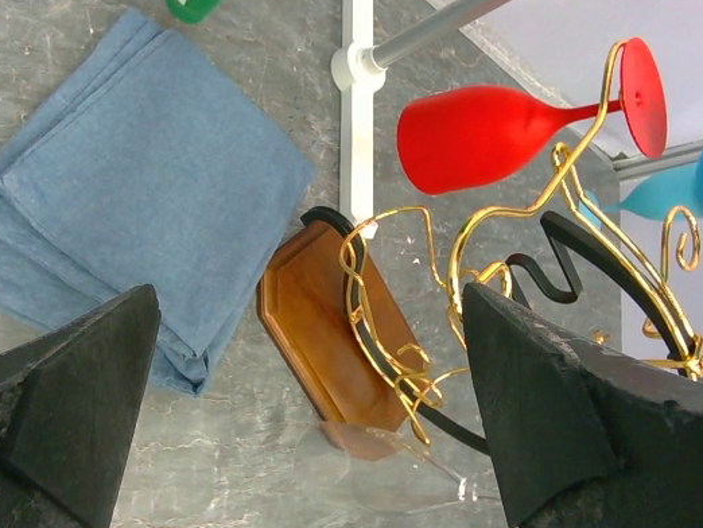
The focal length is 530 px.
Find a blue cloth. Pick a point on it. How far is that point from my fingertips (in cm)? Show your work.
Where the fingertips would meet: pixel (306, 294), depth ≈ 14.9 cm
Blue cloth: pixel (147, 174), depth ≈ 39.7 cm
Forward = object depth - fingertip depth = 39.7 - 14.9 = 24.8 cm
Right of the fingertips ≈ -12.5 cm
Down from the fingertips ≈ -5.9 cm
Total distance = √(forward² + right² + down²) = √(24.8² + (-12.5)² + (-5.9)²) = 28.4 cm
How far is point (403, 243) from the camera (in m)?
0.578
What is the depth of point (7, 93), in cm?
36.2
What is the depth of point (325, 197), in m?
0.521
